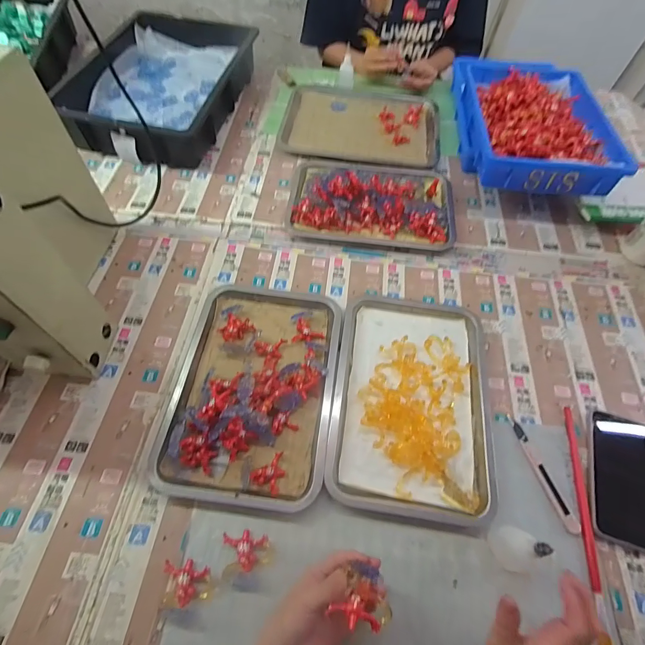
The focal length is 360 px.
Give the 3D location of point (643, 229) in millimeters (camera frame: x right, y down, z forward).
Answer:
(554, -160, 629)

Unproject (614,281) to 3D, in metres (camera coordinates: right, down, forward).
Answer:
(0.517, -0.073, 0.645)

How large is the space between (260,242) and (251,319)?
0.576ft

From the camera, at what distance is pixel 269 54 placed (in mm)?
2069

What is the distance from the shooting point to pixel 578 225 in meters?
0.713

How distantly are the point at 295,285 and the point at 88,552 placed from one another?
445 mm

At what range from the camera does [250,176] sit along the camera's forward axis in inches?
30.17

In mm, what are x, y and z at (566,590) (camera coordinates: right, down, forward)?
(215, 236, 321)

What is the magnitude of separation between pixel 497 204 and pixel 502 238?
0.093 metres

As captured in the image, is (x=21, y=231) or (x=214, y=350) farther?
(x=214, y=350)

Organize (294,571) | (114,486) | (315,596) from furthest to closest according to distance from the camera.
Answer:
(114,486), (294,571), (315,596)

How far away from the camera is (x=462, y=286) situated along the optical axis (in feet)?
2.072

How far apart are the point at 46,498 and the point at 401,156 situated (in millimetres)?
856

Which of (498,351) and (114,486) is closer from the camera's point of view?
(114,486)

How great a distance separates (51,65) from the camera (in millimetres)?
882

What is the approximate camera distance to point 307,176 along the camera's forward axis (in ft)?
2.477

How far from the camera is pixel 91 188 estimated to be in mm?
588

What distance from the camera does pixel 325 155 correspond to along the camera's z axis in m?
0.802

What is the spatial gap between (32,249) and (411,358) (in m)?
0.488

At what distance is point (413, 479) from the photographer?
18.21 inches

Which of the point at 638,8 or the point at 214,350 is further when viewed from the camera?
the point at 638,8

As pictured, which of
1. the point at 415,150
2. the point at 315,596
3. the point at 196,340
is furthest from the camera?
the point at 415,150

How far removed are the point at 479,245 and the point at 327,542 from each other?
1.822 feet
